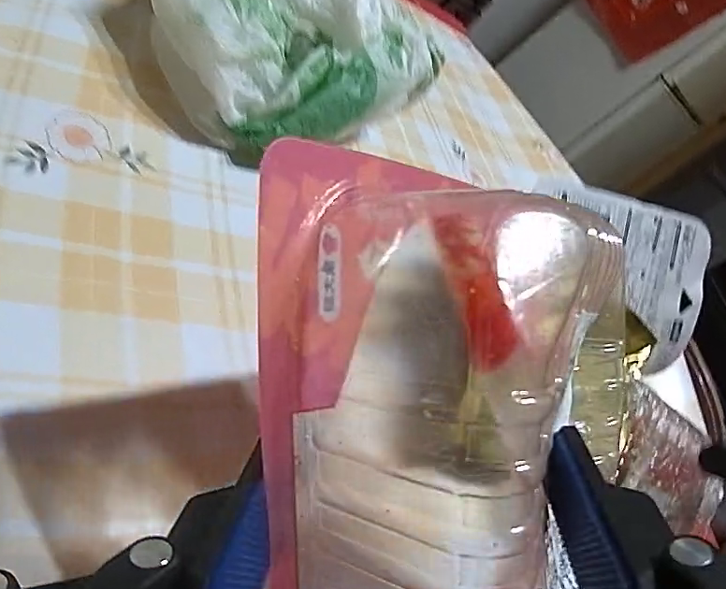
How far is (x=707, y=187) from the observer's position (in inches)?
104.97

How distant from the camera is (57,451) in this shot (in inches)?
6.28

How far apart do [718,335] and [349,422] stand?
11.742 feet

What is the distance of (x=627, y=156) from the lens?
1.767 m

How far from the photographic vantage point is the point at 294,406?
4.26 inches

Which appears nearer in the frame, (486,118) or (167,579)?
(167,579)

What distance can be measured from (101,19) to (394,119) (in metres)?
0.228

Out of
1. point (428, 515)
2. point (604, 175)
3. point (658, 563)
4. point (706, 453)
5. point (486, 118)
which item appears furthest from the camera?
point (604, 175)

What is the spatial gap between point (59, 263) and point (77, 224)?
0.020 m

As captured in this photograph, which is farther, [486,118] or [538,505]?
[486,118]

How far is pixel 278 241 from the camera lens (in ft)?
0.345

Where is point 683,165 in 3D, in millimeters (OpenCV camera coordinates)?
(1187, -490, 1882)

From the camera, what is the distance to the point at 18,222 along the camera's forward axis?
0.188m

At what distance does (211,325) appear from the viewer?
225 mm

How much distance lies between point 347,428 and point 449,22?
67.4cm

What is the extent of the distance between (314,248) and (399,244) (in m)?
0.016

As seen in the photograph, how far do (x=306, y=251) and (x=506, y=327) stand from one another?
0.040 m

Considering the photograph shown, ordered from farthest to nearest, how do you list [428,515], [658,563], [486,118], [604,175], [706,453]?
[604,175] > [486,118] > [706,453] > [428,515] > [658,563]

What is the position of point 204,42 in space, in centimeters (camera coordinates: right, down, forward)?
(-7.6, -11.7, 24.5)

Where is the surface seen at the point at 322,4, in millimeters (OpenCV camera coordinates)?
(-26, -164, 298)

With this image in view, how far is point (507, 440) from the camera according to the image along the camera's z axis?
105 mm

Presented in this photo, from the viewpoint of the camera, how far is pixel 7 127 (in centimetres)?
20.2

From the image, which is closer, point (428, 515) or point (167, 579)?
point (167, 579)
